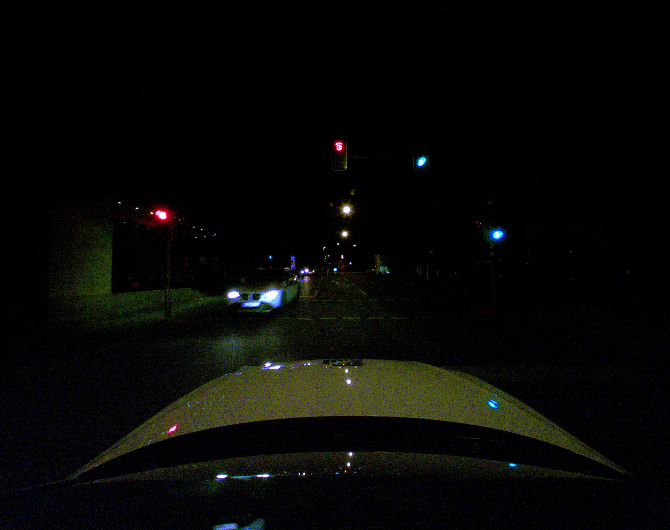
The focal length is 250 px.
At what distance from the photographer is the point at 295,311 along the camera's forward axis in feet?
27.3

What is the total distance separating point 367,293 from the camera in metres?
14.2

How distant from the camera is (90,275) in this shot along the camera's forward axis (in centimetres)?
673

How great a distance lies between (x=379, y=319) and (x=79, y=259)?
8.03 metres

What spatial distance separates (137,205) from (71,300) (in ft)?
9.21

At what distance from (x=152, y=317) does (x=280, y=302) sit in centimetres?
369

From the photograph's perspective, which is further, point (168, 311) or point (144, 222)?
point (144, 222)

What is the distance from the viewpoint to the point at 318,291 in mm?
15319

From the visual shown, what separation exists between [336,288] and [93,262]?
12190mm

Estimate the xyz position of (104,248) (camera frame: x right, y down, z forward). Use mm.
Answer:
(-6695, -408, 7127)

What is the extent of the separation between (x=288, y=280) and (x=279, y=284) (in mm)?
819

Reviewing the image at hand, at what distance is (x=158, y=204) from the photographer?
9.24 m

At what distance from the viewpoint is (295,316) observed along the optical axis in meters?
7.71

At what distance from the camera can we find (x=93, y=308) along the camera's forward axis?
6.77 metres

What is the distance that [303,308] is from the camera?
909cm

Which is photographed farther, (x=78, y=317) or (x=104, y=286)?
(x=104, y=286)

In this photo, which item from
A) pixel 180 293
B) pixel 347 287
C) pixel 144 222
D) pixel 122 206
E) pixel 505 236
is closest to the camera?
pixel 122 206

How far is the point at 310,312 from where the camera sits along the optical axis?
326 inches

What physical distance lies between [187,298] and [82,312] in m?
4.36

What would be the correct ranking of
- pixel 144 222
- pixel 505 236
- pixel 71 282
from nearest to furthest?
pixel 71 282, pixel 144 222, pixel 505 236

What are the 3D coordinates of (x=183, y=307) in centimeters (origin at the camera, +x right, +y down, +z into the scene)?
(-567, 158, 909)

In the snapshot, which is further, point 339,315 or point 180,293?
point 180,293

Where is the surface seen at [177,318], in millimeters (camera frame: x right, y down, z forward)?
(-4813, 1604, 7449)
